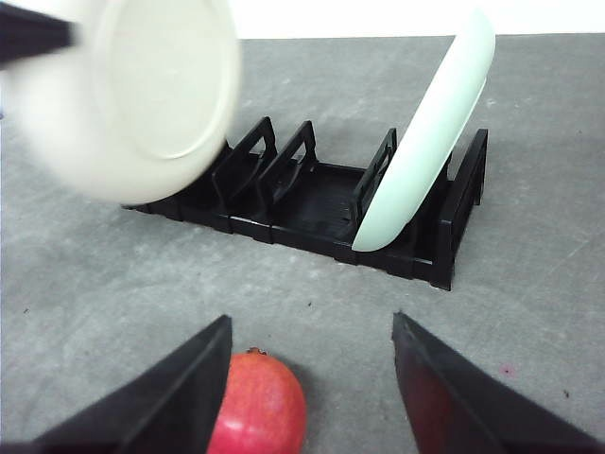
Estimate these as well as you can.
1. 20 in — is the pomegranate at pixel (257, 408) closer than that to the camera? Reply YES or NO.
YES
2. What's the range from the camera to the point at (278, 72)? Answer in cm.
70.3 cm
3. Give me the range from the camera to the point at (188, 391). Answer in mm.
89 mm
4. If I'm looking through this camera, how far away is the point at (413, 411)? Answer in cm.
10.5 cm
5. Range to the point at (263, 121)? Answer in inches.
18.1 in
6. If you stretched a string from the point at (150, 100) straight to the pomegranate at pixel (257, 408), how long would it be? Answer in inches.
8.6 in
